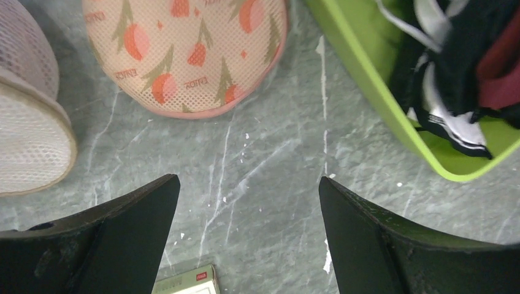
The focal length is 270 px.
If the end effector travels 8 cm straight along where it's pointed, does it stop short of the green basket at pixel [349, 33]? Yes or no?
Yes.
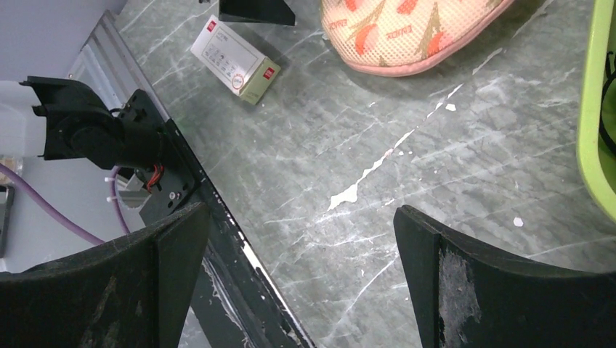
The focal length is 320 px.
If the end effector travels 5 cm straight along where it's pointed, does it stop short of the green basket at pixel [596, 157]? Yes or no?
No.
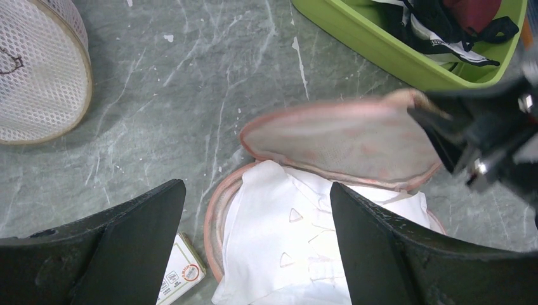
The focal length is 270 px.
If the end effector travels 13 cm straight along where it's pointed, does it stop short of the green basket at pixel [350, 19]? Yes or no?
Yes.
